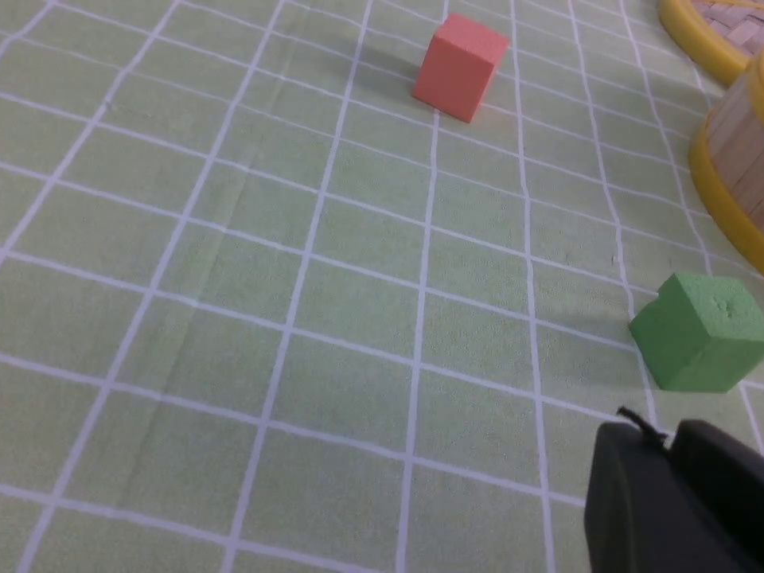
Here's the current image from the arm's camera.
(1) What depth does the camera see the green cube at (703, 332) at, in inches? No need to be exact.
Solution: Approximately 11 inches
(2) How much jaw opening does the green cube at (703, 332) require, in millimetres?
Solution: Approximately 52 millimetres
